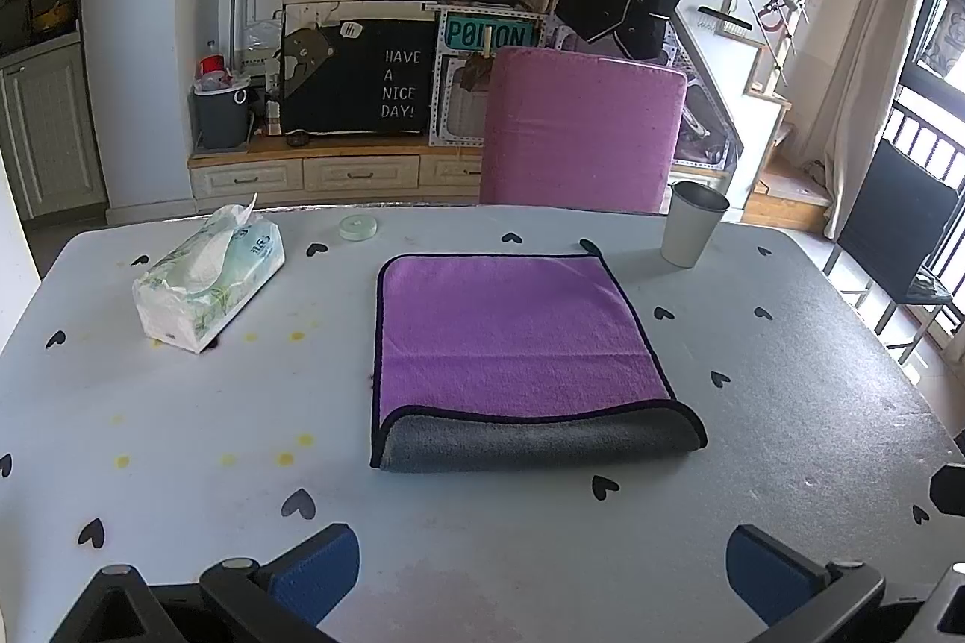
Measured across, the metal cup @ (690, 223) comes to 6.6 centimeters.
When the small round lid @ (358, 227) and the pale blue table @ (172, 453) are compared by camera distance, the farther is the small round lid.
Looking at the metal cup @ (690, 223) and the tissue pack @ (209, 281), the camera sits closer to the tissue pack.
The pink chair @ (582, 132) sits 190.6 centimeters from the camera.
